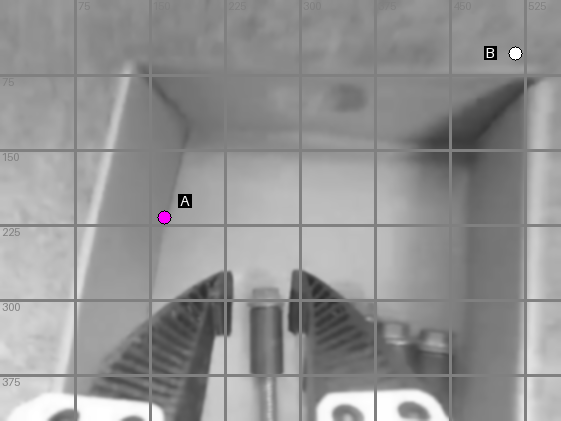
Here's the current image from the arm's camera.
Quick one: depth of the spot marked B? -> 22.7 cm
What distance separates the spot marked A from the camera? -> 23.1 cm
